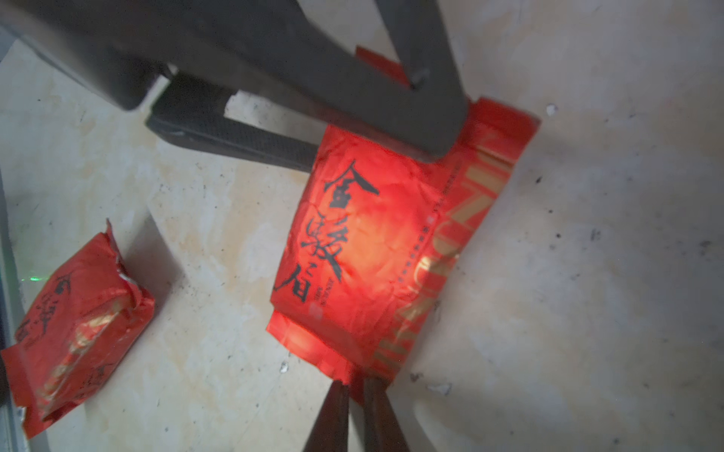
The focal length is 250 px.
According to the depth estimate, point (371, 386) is 8.4 cm from the camera.
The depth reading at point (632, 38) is 8.8 cm.
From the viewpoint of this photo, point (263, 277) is 12.0 cm away.
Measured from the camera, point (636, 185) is 8.1 cm away.
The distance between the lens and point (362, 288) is 7.5 cm.
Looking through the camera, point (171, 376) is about 12.9 cm away.
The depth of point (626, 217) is 8.1 cm.
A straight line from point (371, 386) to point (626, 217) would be 9.6 cm long.
